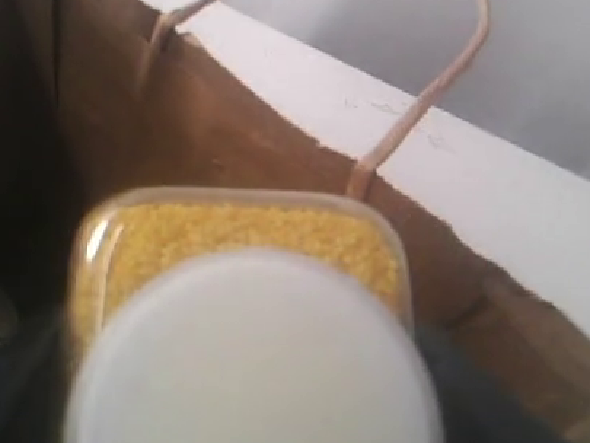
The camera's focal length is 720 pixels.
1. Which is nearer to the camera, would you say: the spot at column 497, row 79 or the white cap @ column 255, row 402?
Pretty sure it's the white cap @ column 255, row 402.
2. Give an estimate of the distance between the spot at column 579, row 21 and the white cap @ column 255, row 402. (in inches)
Looks like 21.1 inches.
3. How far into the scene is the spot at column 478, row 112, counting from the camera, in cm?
Maybe 62.8 centimetres.
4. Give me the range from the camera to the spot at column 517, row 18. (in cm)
55.6 centimetres, roughly.
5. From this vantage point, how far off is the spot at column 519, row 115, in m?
Around 0.613 metres.
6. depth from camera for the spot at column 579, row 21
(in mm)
I'd say 538 millimetres.
